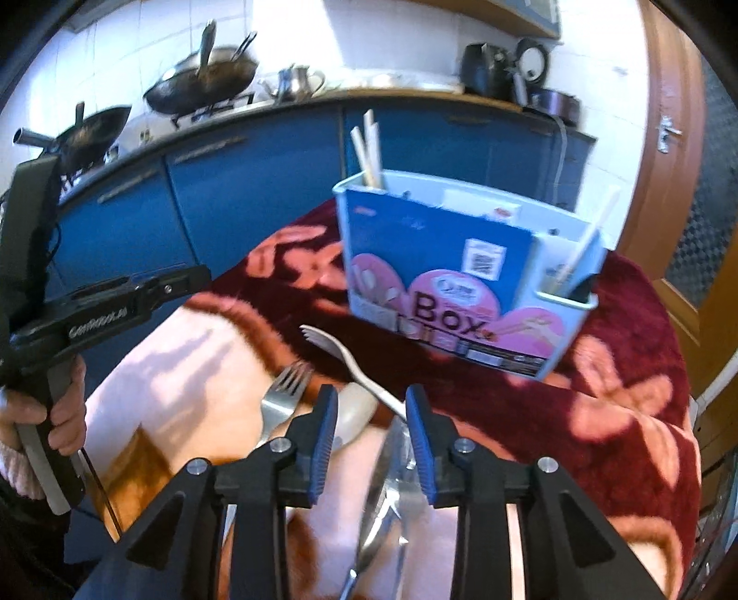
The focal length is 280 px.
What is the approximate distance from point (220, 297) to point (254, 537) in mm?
281

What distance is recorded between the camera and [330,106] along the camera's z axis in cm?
46.4

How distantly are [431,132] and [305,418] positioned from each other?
736 mm

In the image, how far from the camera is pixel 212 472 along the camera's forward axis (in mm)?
66

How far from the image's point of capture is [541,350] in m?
0.17

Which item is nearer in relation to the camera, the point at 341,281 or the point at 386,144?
the point at 341,281

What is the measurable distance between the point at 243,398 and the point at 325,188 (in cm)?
53.7

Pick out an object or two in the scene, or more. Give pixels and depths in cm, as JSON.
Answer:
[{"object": "utensil box", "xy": [466, 273], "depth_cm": 15.9}]

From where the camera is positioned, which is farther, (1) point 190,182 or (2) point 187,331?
(1) point 190,182

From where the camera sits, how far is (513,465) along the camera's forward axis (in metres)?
0.07

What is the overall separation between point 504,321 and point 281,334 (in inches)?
6.90

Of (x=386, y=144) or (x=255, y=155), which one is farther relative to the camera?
(x=386, y=144)

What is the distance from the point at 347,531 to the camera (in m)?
0.12

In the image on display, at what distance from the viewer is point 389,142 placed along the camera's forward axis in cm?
57.4

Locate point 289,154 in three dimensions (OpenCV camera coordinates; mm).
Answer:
(-168, -346, 501)

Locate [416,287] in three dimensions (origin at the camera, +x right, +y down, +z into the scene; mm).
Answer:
(31, -22, 184)

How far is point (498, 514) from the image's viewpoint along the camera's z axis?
49mm

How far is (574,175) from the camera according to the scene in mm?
933
